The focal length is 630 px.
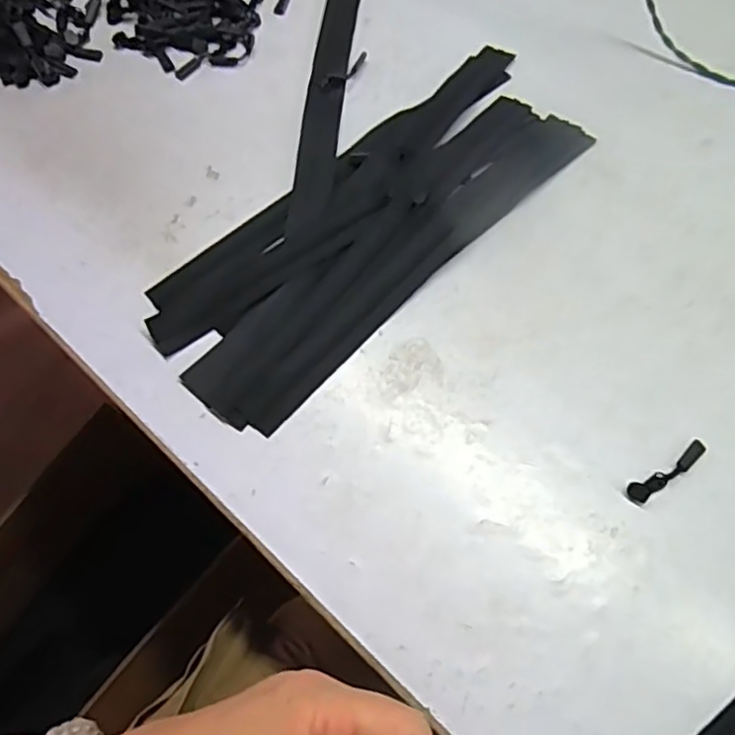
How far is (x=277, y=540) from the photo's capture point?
38.7 cm

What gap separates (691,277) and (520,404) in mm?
169

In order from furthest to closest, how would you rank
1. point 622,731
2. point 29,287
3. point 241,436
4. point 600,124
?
point 600,124
point 29,287
point 241,436
point 622,731

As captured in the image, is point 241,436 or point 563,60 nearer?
point 241,436

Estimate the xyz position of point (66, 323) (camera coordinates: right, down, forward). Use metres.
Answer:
(-0.213, -0.031, 0.455)

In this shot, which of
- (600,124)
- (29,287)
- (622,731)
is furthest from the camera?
(600,124)

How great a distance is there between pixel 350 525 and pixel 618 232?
29.7 centimetres

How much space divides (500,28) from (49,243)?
432mm

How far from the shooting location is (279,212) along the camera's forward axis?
48.4 centimetres

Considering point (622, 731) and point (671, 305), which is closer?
point (622, 731)

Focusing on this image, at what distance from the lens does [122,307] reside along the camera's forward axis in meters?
0.454

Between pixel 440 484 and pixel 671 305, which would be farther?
pixel 671 305

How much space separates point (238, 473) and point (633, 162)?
0.387 metres

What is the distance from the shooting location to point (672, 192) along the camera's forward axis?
0.488 metres

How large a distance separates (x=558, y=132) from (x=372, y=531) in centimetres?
35.1

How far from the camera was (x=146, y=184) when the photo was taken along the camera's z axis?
19.82 inches

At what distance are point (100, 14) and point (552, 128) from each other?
414mm

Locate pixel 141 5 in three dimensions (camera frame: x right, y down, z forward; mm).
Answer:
(-200, -322, 570)

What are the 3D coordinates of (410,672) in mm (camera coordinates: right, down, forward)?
(24, 172, 355)

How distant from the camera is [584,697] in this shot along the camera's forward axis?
0.351m

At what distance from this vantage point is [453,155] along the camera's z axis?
0.494m

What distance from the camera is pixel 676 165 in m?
0.497

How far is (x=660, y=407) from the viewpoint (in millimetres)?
414
